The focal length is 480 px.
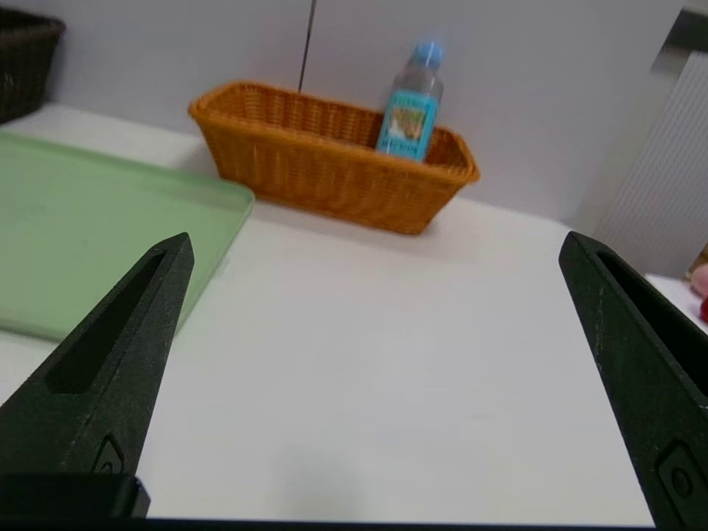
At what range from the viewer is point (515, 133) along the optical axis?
2.026ft

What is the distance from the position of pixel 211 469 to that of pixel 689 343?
204 mm

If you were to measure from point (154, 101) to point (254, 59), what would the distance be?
5.93 inches

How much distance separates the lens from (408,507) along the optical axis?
0.23 meters

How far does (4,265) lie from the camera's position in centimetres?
31.5

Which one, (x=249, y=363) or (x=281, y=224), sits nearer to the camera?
(x=249, y=363)

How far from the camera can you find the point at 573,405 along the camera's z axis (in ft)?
1.09

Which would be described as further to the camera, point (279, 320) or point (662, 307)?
point (279, 320)

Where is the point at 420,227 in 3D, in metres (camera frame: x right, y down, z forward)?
(0.068, -0.040, 0.507)

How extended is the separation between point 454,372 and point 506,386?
36 millimetres

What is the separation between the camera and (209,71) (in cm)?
59.9

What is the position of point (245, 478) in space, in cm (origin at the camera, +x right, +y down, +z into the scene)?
(-5.2, 10.2, 22.5)

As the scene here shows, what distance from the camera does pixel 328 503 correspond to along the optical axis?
224mm

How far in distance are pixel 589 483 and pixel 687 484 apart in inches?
8.97

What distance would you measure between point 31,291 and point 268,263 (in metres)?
0.17

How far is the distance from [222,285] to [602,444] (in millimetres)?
280

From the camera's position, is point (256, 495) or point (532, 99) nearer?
point (256, 495)

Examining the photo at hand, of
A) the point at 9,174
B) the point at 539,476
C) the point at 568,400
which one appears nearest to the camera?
the point at 539,476

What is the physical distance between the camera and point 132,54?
0.60m

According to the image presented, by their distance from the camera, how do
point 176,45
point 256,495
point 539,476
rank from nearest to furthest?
point 256,495 < point 539,476 < point 176,45

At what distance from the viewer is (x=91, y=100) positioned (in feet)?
2.07

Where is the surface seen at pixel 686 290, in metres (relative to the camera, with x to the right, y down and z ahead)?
(0.816, 0.063, 1.203)

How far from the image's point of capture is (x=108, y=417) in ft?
0.25
